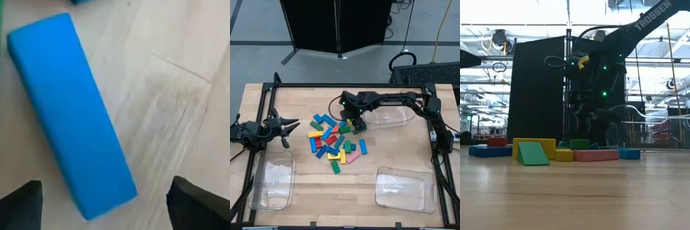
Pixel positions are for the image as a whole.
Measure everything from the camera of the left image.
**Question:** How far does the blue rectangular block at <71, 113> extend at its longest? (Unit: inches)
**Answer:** Approx. 2.9 inches.

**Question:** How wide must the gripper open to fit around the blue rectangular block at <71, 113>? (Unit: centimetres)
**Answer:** Approx. 2.4 centimetres.

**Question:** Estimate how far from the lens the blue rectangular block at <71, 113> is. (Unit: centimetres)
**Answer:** Approx. 10.7 centimetres.

